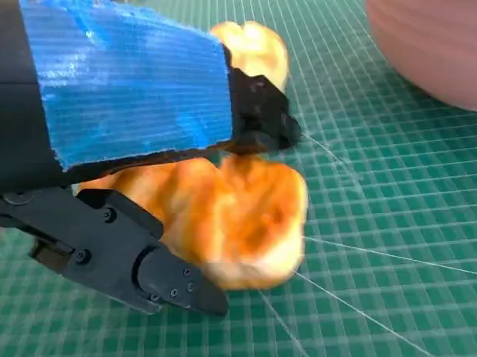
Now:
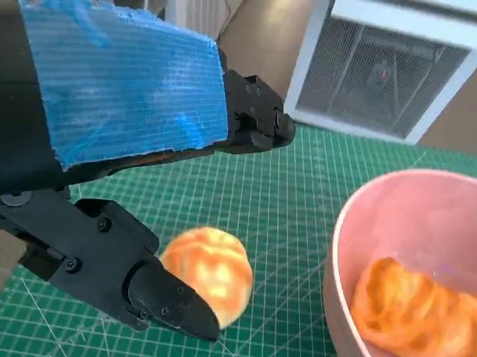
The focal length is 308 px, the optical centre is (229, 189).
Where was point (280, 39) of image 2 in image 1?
out of view
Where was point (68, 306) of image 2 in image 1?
hidden
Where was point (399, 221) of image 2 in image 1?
out of view
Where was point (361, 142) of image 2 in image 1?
out of view
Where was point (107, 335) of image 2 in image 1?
hidden
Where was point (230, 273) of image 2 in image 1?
[260, 30]
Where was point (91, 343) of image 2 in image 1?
hidden
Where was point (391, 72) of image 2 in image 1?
out of view
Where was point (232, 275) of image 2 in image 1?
[262, 31]
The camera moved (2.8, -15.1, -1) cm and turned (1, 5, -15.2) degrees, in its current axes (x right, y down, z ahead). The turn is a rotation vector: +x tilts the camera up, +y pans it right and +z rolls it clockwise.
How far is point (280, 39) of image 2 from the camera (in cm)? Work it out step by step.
Same point in image 1: out of view, so can't triangulate
Depth ~ 186.7 cm
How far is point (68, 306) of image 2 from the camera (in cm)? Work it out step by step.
Same point in image 1: hidden, so can't triangulate
Depth ~ 23.0 cm
